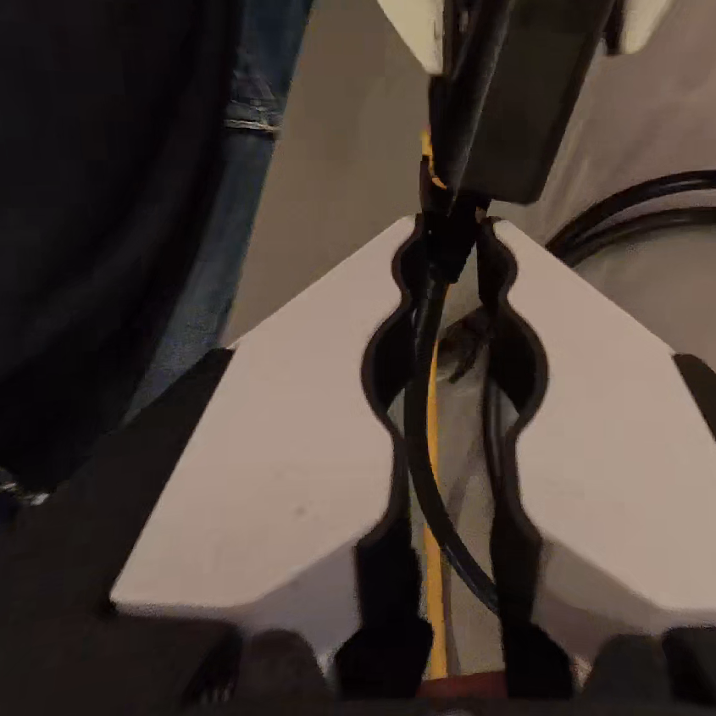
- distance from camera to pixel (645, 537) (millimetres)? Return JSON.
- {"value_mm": 69}
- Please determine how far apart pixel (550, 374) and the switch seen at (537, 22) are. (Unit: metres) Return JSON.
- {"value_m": 0.057}
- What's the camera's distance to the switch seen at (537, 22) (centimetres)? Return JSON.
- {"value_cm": 10.0}
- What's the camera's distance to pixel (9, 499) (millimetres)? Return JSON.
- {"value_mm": 366}
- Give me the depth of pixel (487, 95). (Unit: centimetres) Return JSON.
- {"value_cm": 10.8}
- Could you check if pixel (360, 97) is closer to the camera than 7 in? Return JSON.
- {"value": false}
